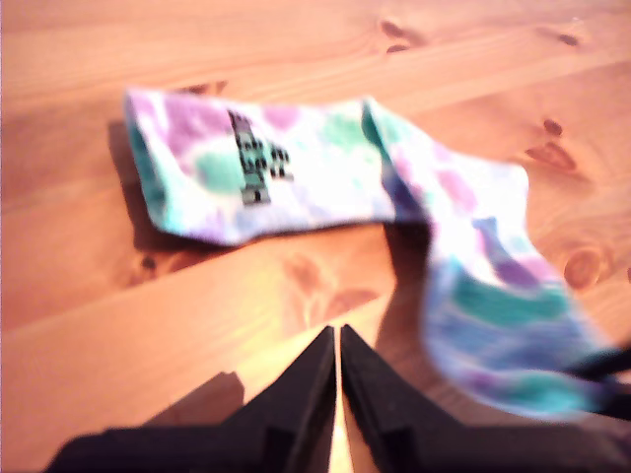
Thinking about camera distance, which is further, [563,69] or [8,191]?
[563,69]

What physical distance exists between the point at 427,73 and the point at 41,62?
0.221m

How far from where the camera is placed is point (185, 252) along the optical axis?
0.199 metres

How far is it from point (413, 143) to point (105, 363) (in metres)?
0.180

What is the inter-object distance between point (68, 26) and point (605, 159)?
0.345 m

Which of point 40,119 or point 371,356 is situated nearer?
point 371,356

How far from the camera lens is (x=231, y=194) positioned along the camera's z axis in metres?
0.198

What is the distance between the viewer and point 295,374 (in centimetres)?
9.9

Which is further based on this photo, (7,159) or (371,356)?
(7,159)

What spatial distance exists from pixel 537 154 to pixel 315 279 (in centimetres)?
18.5

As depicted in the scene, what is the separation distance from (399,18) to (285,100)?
122mm

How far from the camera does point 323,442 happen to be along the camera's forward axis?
103mm

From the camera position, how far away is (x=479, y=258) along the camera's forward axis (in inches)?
8.67

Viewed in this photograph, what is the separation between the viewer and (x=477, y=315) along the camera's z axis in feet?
0.680

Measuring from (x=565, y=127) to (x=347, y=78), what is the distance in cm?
16.4

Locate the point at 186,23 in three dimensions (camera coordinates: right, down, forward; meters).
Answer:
(-0.078, -0.125, 0.252)

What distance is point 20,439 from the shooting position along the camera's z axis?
0.510 ft

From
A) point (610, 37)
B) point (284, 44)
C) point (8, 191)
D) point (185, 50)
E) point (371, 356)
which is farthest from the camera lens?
point (610, 37)

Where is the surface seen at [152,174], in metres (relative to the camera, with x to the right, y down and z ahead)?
(-0.075, -0.031, 0.194)

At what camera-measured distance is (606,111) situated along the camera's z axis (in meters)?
0.342

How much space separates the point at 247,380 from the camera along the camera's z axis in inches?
7.31

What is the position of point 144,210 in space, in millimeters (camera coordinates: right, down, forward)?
(-82, -16, 201)

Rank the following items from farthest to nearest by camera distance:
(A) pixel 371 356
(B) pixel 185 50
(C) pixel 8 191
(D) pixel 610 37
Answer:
(D) pixel 610 37, (B) pixel 185 50, (C) pixel 8 191, (A) pixel 371 356
